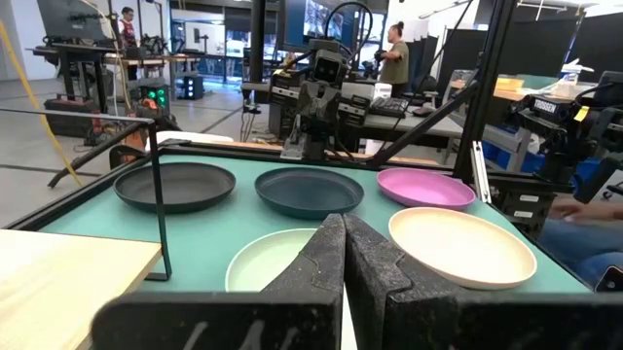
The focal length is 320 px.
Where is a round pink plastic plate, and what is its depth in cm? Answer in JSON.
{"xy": [416, 188], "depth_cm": 66.9}
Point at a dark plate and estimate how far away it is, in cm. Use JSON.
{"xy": [306, 192], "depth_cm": 60.0}
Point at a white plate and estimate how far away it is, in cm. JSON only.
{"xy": [472, 252], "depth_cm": 45.2}
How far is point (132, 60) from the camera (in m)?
3.492
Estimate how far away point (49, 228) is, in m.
0.416
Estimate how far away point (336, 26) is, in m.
1.219
